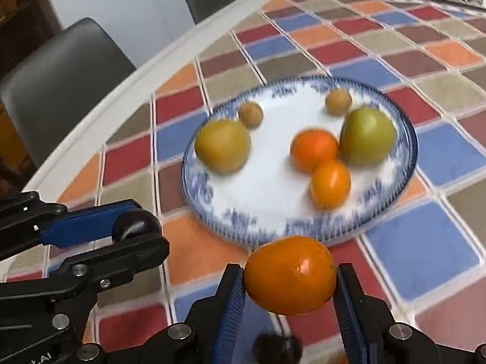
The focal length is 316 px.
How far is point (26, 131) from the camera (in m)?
0.61
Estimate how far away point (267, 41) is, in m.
0.47
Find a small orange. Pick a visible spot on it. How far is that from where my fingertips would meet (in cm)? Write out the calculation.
Where the fingertips would meet: pixel (291, 275), depth ~ 12.9 cm
Small orange: pixel (291, 282), depth ~ 10.8 cm
Forward = object depth - fingertip depth = 10.8 - 12.9 = -2.1 cm
Right of the fingertips ~ 0.0 cm
Down from the fingertips ~ -0.3 cm
Straight-line distance = sqrt(forward**2 + right**2 + down**2) = sqrt((-2.1)**2 + 0.0**2 + (-0.3)**2) = 2.1 cm
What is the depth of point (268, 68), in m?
0.41
